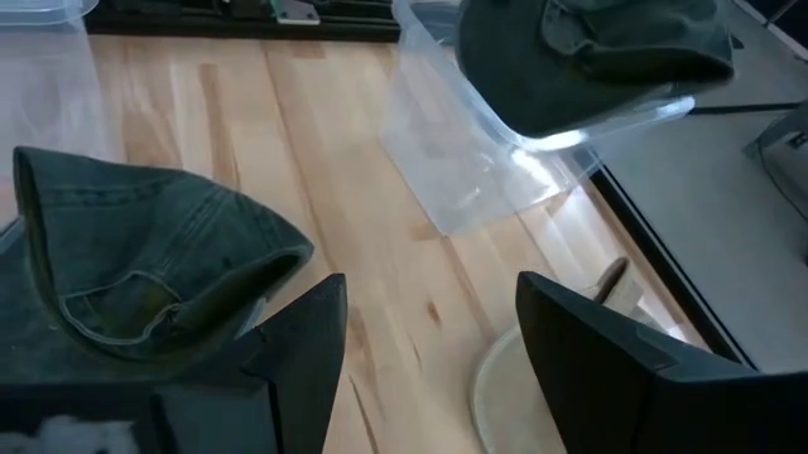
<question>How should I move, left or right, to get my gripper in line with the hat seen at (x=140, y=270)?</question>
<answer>I'd say left.</answer>
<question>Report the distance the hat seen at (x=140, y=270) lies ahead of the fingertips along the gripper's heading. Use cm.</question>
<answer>About 14.9 centimeters, forward only.</answer>
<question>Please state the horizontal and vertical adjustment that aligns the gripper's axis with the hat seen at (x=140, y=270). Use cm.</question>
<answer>Move 18.7 centimeters left and 7.0 centimeters down.</answer>
